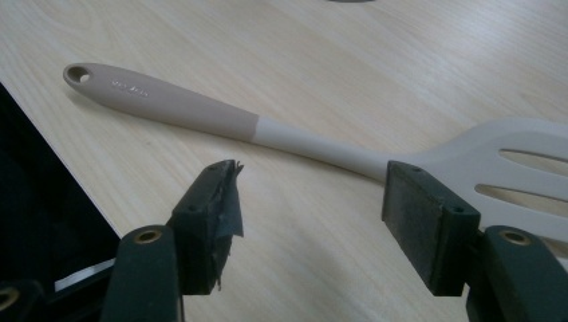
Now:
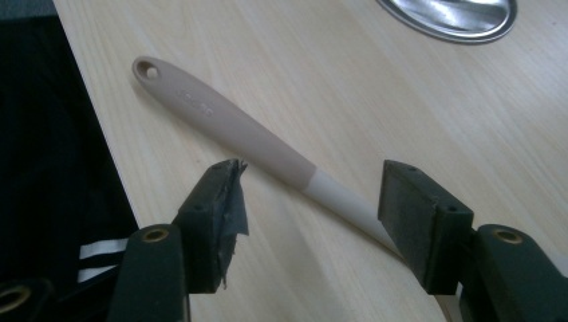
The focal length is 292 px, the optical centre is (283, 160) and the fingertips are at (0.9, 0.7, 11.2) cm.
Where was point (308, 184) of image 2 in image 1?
[255, 131]
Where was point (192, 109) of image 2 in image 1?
[129, 95]
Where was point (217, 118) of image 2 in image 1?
[156, 98]
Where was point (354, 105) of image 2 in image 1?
[284, 66]
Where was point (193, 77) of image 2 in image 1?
[125, 71]
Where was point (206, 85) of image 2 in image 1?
[138, 72]
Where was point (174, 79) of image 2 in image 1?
[106, 74]
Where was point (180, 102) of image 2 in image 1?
[116, 92]
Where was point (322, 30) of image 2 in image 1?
[239, 15]
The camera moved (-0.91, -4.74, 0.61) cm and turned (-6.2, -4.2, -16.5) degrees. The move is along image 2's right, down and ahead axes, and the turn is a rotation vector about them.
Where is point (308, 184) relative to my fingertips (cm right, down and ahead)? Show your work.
Same point in image 1: (255, 131)
Lens distortion: small
Without the rotation = (255, 131) rotated by (6.2, 4.2, 16.5) degrees = (290, 95)
Disparity in y = 95 - 184 = -89 px
Pixels from centre = 95 - 160 = -65 px
Depth = (focal length * move down - pixels from centre * move ahead) / disparity = (292 * (-4.74) - (-65) * 0.61) / (-89) = (-1384.08 - (-39.65)) / (-89) = -1344.43 / (-89) = 15.1 cm
Right of the camera = (x - centre x) * depth / focal length = (308 - 283) * 15.1 / 292 = 1.3 cm
Down from the camera = (y - centre y) * depth / focal length = (184 - 160) * 15.1 / 292 = 1.2 cm
From the fingertips = (right, down, depth) - fingertips = (1.3, 1.2, 15.1) - (0.9, 0.7, 11.2) = (0.4, 0.5, 3.9) cm
Is that point where the fingertips would close? no
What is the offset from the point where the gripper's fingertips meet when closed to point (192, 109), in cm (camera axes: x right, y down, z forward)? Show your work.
Same point in image 1: (129, 95)
Lens distortion: small
Without the rotation = (129, 95) rotated by (6.2, 4.2, 16.5) degrees = (179, 25)
Disparity in y = 25 - 109 = -84 px
Pixels from centre = 25 - 160 = -135 px
Depth = (focal length * move down - pixels from centre * move ahead) / disparity = (292 * (-4.74) - (-135) * 0.61) / (-84) = (-1384.08 - (-82.35)) / (-84) = -1301.73 / (-84) = 15.5 cm
Right of the camera = (x - centre x) * depth / focal length = (192 - 283) * 15.5 / 292 = -4.8 cm
Down from the camera = (y - centre y) * depth / focal length = (109 - 160) * 15.5 / 292 = -2.7 cm
From the fingertips = (right, down, depth) - fingertips = (-4.8, -2.7, 15.5) - (0.9, 0.7, 11.2) = (-5.7, -3.4, 4.3) cm
Is that point where the fingertips would close? no
